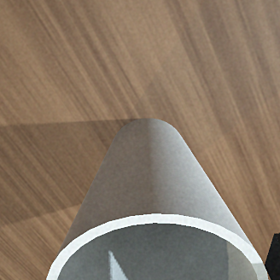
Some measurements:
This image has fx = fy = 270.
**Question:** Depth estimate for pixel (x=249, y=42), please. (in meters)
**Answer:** 0.150 meters

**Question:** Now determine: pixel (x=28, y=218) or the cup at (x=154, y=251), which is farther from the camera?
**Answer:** pixel (x=28, y=218)

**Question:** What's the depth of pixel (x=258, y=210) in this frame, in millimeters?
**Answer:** 196 millimeters

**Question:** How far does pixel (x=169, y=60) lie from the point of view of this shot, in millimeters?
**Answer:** 154 millimeters

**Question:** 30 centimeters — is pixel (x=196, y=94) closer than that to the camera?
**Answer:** yes

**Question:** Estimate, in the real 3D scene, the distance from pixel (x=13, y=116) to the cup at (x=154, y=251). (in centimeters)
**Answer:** 11.5 centimeters

